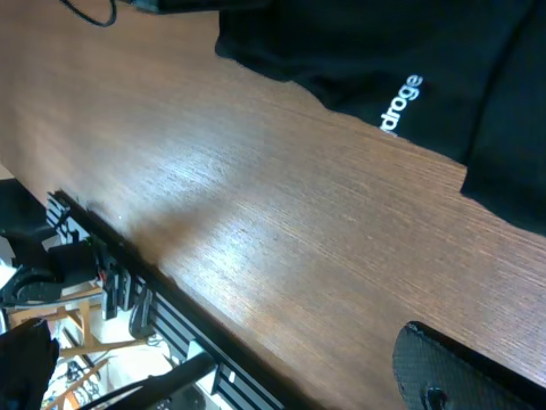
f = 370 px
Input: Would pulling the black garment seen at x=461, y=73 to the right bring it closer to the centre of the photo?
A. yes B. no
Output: B
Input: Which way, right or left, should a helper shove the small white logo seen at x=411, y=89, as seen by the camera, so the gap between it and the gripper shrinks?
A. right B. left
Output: B
